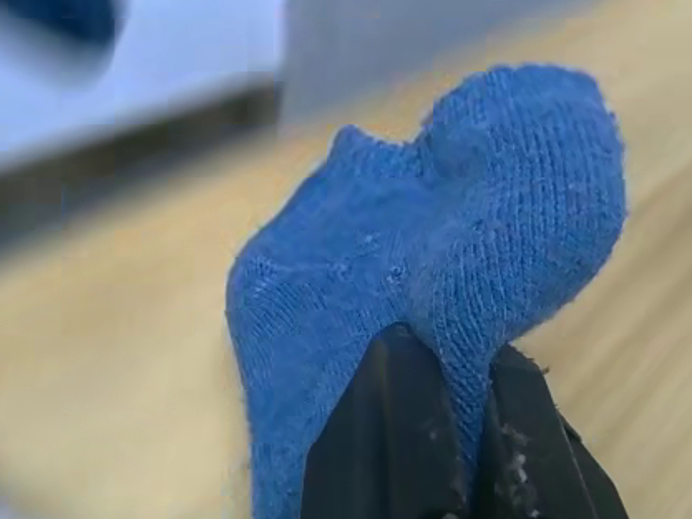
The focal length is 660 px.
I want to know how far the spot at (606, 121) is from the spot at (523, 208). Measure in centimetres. 2.1
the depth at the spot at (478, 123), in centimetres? 9.8
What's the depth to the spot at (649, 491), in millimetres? 194
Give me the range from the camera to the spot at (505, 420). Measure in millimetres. 70
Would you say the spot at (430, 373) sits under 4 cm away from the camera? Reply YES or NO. NO
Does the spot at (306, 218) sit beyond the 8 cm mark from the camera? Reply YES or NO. YES
